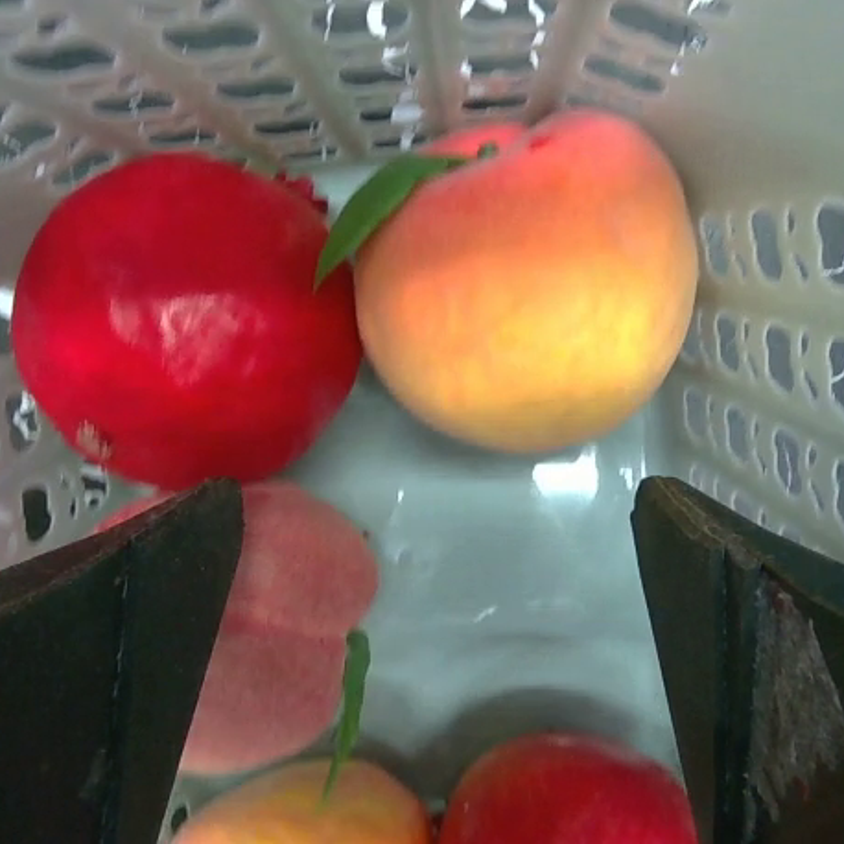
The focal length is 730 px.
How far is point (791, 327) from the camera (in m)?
0.138
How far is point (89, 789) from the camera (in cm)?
8.7
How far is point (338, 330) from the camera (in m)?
0.158
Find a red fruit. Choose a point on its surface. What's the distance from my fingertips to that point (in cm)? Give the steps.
Where the fingertips would meet: at (439, 490), depth ≈ 14.9 cm
Red fruit: at (185, 354), depth ≈ 13.9 cm
Ahead = object depth - fingertip depth = 13.9 - 14.9 = -1.0 cm
Right of the fingertips ≈ -4.8 cm
Down from the fingertips ≈ -2.7 cm
Distance = √(ahead² + right² + down²) = √((-1.0)² + (-4.8)² + (-2.7)²) = 5.6 cm
